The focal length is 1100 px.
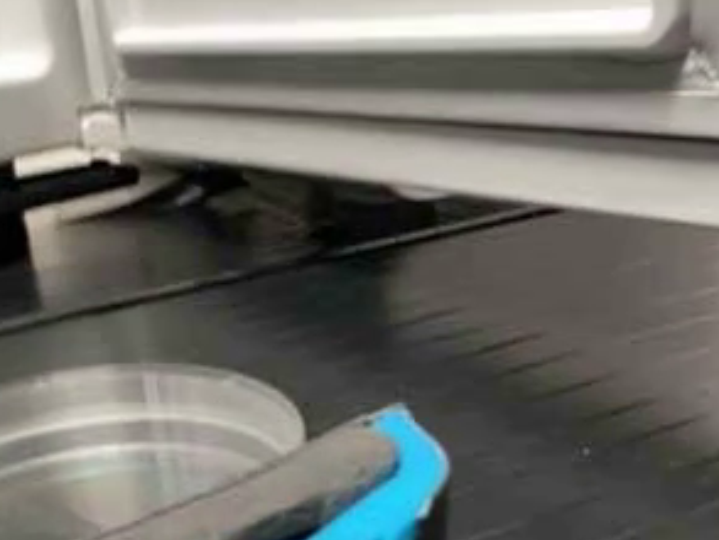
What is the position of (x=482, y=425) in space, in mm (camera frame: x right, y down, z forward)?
(27, 35, 246)

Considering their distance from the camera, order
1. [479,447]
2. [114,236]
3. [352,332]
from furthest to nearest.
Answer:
[114,236]
[352,332]
[479,447]

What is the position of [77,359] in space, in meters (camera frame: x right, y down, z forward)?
(-0.081, 0.026, 0.315)

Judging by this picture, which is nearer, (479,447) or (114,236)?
(479,447)

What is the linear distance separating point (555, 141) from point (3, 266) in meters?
0.249

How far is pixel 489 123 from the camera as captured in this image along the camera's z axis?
0.290 m

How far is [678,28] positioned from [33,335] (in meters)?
0.212

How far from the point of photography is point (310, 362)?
0.297m

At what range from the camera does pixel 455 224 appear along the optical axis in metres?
0.433

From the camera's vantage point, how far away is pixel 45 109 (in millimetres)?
467

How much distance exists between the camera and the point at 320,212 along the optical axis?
451 mm

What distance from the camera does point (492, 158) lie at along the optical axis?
0.291 m

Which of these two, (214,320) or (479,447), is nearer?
(479,447)

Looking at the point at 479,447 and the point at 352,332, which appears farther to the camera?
the point at 352,332

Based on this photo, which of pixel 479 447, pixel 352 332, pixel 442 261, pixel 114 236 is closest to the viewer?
pixel 479 447

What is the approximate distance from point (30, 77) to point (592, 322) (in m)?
0.269

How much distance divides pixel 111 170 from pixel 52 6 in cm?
7.2

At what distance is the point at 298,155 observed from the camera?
358 mm

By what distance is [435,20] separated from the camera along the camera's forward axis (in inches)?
11.53

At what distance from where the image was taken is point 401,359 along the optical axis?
0.961 ft

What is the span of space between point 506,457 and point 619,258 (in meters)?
0.156

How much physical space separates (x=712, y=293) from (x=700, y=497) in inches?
5.06

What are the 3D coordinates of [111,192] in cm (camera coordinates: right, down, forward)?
(-11.5, -3.6, 51.2)
